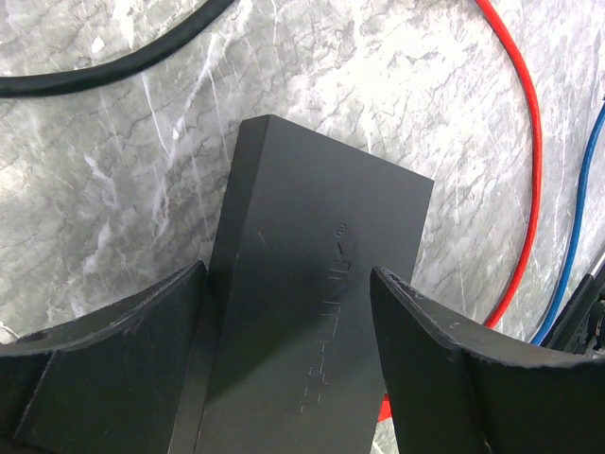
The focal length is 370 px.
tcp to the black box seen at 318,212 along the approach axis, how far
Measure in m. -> ~0.019 m
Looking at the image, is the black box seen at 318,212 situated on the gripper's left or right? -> right
